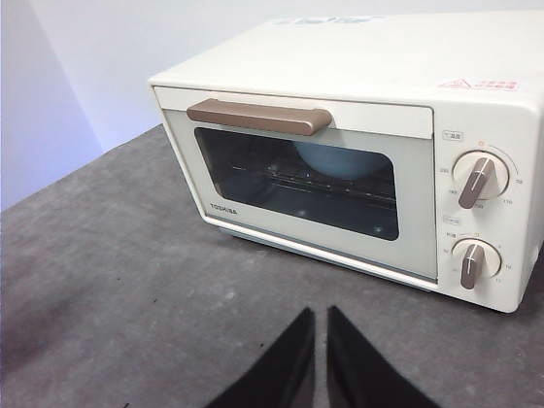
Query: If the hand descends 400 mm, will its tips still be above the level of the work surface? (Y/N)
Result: N
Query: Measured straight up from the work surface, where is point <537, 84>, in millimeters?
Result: around 202 mm
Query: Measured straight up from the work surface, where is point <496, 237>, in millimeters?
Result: around 102 mm
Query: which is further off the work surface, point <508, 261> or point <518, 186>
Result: point <518, 186>
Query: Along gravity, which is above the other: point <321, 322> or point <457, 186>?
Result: point <457, 186>
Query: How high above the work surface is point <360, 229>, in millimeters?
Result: around 71 mm
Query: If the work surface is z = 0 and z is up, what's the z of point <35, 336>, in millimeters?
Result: around 0 mm
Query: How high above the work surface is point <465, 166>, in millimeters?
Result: around 158 mm
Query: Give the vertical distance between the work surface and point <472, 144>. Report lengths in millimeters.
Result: around 174 mm
